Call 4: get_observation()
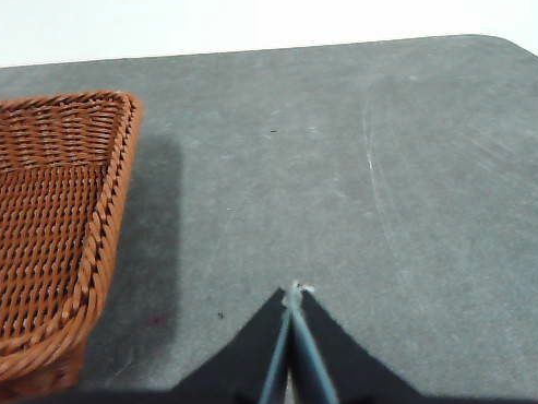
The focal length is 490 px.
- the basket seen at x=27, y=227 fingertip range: 28.4 cm
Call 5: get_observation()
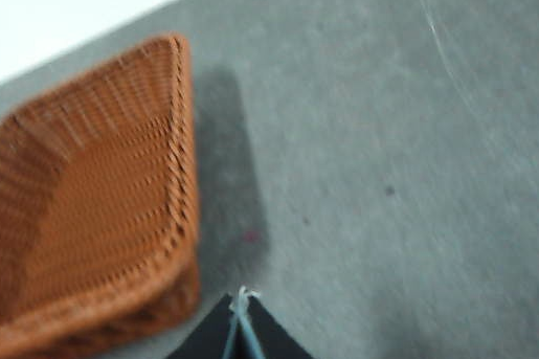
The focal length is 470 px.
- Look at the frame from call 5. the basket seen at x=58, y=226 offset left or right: Left: 15.0 cm
